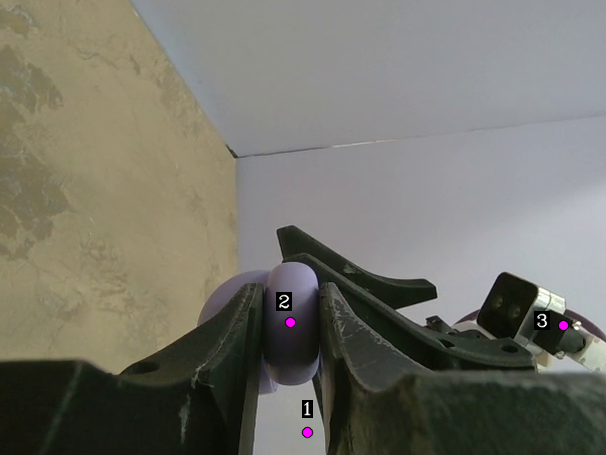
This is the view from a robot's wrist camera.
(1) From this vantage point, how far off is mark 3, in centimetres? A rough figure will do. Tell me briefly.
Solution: Mark 3 is at a depth of 22 centimeters.
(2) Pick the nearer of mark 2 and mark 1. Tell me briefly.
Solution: In the comparison between mark 2 and mark 1, the closer to the camera is mark 2.
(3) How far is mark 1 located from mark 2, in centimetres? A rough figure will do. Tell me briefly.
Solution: The 3D distance between mark 1 and mark 2 comes to 68 centimeters.
